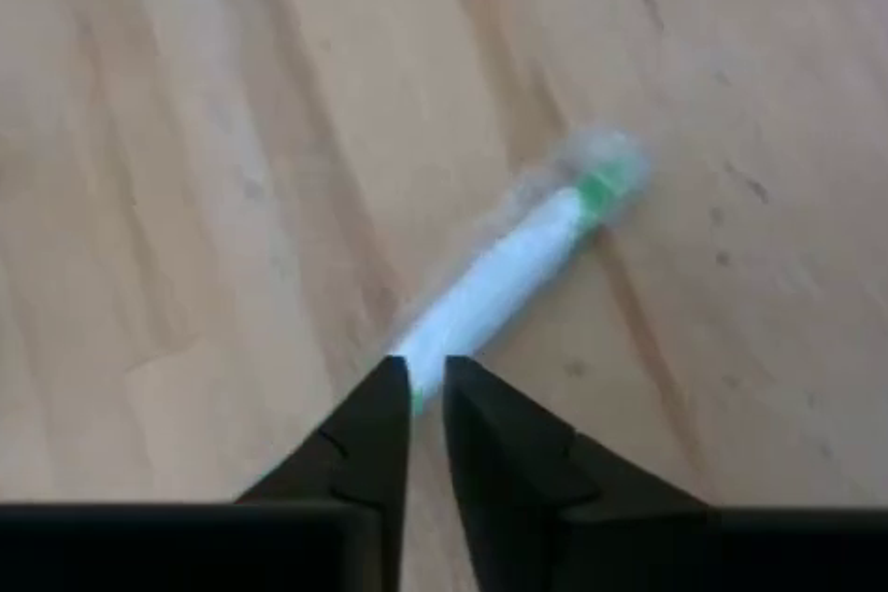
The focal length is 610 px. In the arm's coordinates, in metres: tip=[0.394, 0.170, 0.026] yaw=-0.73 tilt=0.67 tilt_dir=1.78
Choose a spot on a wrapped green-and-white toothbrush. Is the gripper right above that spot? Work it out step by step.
Wrapped green-and-white toothbrush: at (515, 277)
Going straight down, the gripper lands at: (470, 365)
Error right in the image ≈ 0.011 m
Error up in the image ≈ 0.018 m
Image right, in the arm's axes = (cos(yaw), sin(yaw)) = (cos(-0.73), sin(-0.73)) = (0.745, -0.667)
Image up, in the arm's axes = (-sin(yaw), cos(yaw)) = (0.667, 0.745)
Move = error right × image right + error up × image up = 0.011 × (0.745, -0.667) + 0.018 × (0.667, 0.745) = (0.020, 0.006) m
Target = tip + move = (0.394, 0.170) + (0.020, 0.006) = (0.414, 0.176) m
Distance to move = √(0.020² + 0.006²) = 0.021 m
Lined up (within 0.02 m)? 0.021 ≥ 0.02, so no
